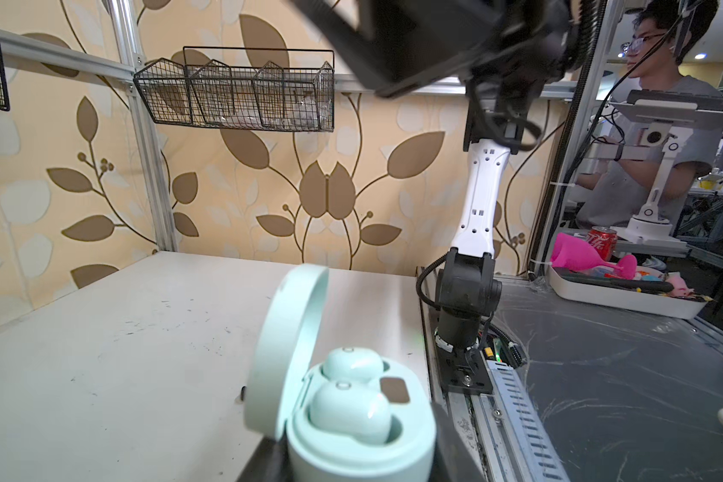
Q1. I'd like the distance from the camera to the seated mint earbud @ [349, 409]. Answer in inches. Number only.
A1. 2.7

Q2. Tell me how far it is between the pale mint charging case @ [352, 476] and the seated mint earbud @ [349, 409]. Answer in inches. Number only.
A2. 0.5

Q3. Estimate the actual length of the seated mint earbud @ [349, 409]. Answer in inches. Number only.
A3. 0.8

